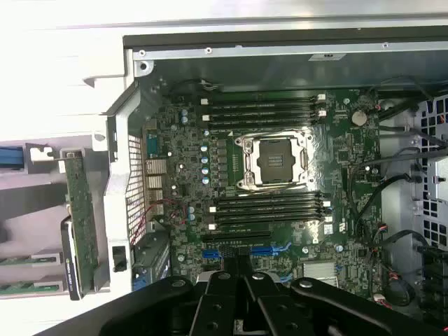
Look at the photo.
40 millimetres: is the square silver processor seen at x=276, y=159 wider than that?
Yep
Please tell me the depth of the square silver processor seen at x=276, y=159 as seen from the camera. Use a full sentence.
The distance from the camera to the square silver processor seen at x=276, y=159 is 0.358 metres.
